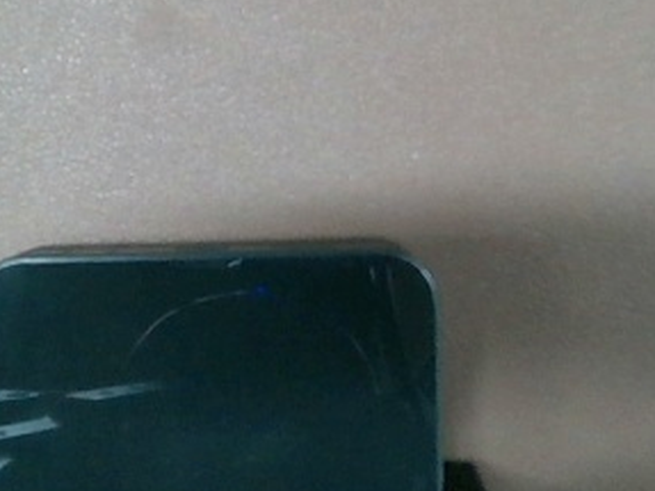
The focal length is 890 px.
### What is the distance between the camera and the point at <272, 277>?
0.140 m.

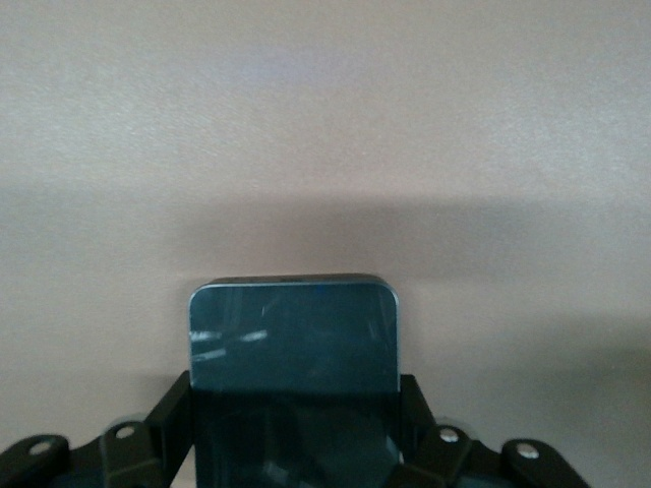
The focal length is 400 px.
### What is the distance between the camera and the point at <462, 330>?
0.158 m.

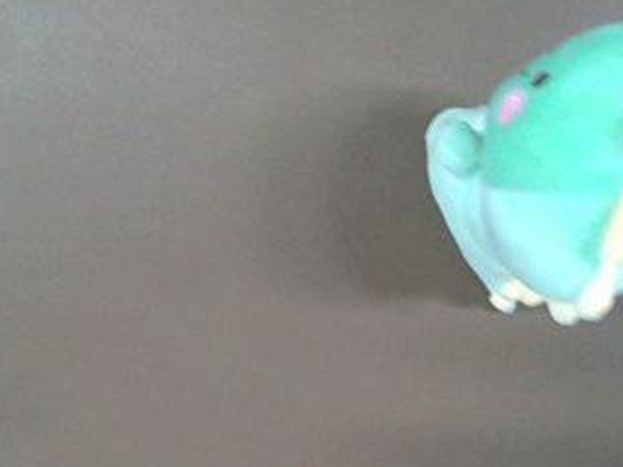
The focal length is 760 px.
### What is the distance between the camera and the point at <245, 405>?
0.531 m.

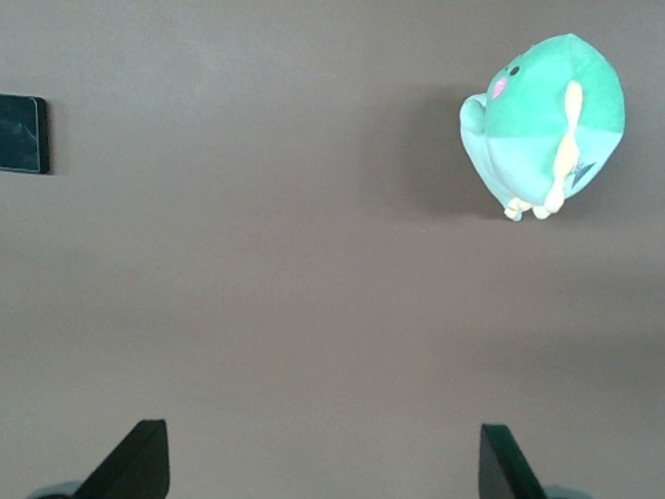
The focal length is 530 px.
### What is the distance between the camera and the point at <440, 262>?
0.582 m.

